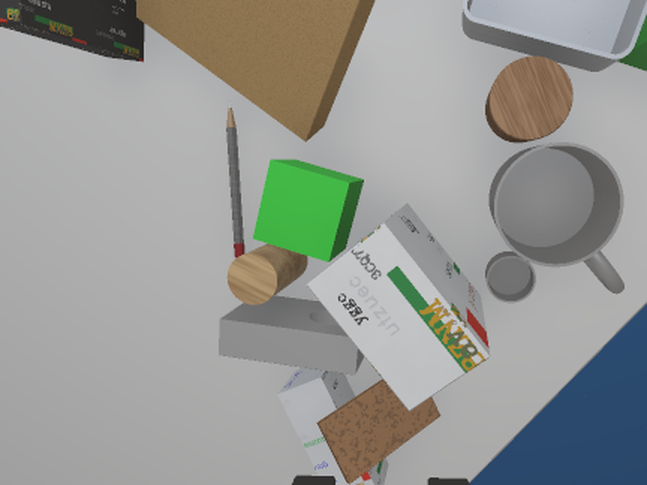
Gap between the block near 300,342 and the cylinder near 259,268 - 0.6 in
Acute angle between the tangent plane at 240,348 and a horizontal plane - 0 degrees
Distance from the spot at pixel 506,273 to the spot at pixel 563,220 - 2.2 in
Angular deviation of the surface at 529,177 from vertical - 90 degrees
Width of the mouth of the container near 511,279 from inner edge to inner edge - 1.3 in
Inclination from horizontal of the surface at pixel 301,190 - 0 degrees
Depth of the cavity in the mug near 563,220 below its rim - 2.5 in
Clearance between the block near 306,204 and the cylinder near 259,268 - 0.2 in
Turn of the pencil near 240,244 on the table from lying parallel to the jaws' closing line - 89 degrees
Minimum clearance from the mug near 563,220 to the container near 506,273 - 0.2 in
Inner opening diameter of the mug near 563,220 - 2.9 in
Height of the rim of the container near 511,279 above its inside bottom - 0.7 in
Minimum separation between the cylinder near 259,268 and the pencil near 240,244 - 0.6 in
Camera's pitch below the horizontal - 73 degrees
